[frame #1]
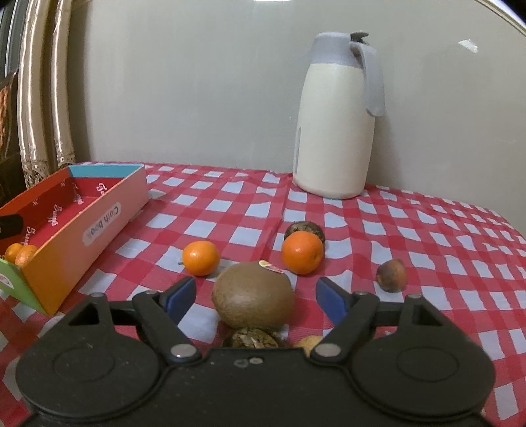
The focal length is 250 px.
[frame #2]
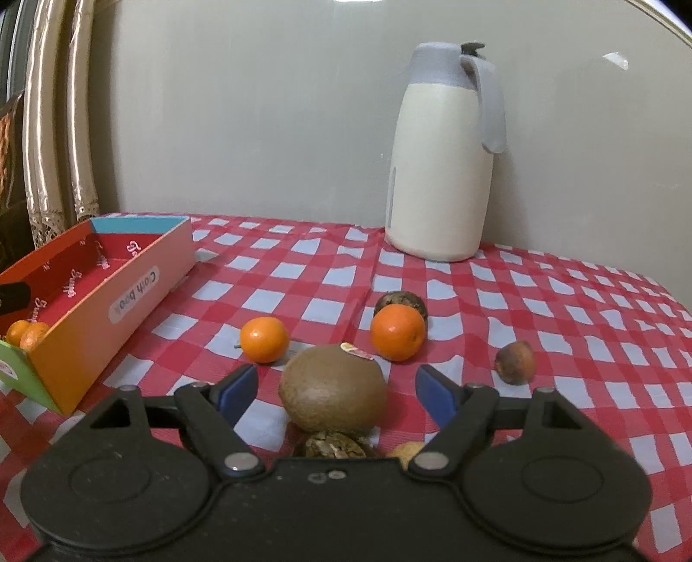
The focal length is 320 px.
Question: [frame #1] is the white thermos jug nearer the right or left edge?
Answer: right

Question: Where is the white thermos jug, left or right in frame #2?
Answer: right

